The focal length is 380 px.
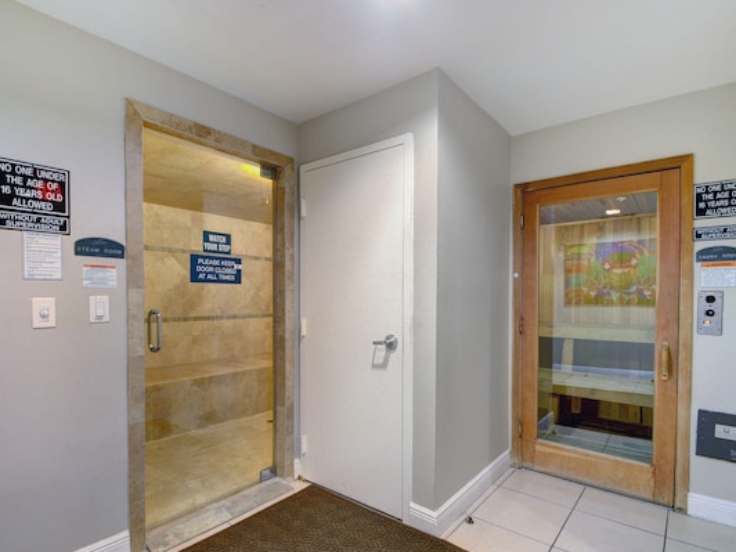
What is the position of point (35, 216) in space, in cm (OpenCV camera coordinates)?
(-149, -27, 177)

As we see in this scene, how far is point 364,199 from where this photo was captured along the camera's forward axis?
246 cm

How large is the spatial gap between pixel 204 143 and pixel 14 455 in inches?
70.8

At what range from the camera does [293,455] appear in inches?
110

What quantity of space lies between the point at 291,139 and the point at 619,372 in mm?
2922

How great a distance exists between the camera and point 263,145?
2.67m

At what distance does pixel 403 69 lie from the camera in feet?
7.11

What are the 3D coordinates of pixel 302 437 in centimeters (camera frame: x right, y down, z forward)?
(-48, 120, 281)

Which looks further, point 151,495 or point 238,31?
point 151,495

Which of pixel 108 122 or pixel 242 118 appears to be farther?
pixel 242 118

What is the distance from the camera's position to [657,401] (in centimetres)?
239

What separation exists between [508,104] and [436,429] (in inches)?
84.4

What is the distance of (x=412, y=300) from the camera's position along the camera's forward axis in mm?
2218

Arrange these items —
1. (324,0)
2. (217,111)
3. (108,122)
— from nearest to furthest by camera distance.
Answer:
1. (324,0)
2. (108,122)
3. (217,111)

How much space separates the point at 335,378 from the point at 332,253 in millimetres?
857

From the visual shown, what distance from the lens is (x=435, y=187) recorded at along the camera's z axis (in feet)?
7.01

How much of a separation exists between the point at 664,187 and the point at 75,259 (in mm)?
3399

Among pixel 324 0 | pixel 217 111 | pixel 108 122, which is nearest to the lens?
pixel 324 0

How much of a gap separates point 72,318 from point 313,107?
73.7 inches

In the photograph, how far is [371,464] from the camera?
2.39 metres

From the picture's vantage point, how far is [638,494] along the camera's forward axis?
7.97ft

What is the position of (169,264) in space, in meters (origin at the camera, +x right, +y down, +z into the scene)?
(-1.88, -0.10, 3.70)

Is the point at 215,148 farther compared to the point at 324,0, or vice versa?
the point at 215,148
